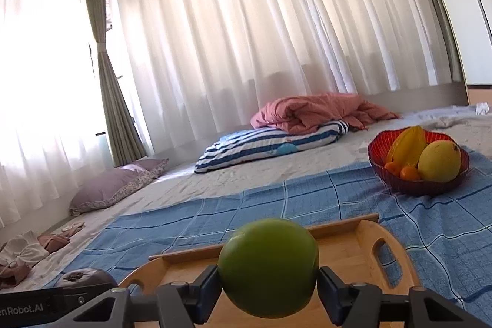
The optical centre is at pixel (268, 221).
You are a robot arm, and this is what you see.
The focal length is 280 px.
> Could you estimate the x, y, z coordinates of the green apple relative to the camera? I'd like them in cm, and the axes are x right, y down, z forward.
(0.0, 2.8, 11.7)
